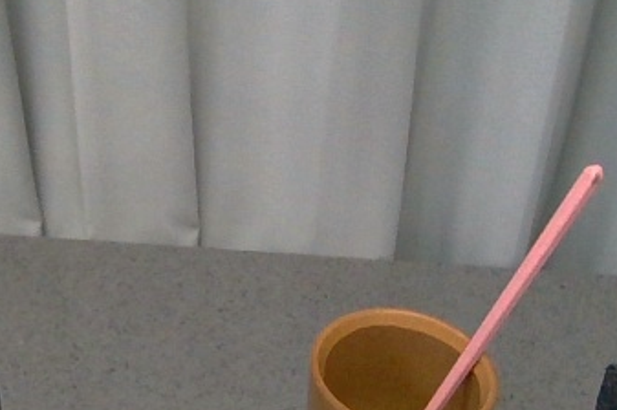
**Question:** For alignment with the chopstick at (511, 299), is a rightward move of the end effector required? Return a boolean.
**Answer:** True

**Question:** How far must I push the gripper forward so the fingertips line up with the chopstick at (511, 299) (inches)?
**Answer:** Roughly 7.0 in.

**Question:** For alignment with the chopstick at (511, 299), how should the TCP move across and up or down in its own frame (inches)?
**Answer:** Right 4.5 in / down 4.6 in.

